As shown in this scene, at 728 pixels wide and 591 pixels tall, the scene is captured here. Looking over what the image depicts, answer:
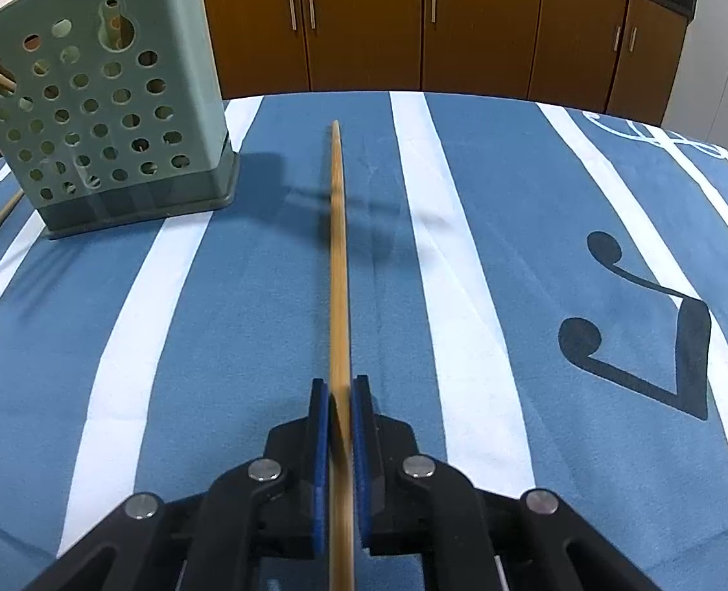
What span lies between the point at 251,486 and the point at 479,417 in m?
0.085

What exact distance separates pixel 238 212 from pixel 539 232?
6.15 inches

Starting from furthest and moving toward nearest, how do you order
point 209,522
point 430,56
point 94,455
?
point 430,56 → point 94,455 → point 209,522

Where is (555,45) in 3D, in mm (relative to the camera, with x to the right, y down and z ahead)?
(704, -890, 1103)

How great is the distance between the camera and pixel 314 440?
0.083 meters

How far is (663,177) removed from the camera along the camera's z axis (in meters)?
0.241

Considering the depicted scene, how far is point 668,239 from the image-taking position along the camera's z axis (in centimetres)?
19.1

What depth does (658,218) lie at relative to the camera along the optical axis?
20.4cm

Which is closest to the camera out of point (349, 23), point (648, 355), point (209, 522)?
point (209, 522)

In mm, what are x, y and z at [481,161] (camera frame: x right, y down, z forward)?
(74, -83, 231)

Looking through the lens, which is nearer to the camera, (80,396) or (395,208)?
(80,396)

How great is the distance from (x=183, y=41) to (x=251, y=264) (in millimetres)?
106

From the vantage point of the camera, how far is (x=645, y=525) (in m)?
0.095

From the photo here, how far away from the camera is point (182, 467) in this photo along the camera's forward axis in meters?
0.113

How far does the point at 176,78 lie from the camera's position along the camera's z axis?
0.464 feet

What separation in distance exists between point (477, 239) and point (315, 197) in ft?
0.280

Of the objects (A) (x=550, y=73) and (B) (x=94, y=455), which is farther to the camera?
(A) (x=550, y=73)

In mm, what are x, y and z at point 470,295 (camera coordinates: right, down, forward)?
(44, 0, 161)

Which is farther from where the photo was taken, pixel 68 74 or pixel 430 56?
pixel 430 56

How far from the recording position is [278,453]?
0.278 feet

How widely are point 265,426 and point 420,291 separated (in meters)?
0.081

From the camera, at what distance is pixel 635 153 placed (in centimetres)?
26.1

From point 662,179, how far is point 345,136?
0.808 feet
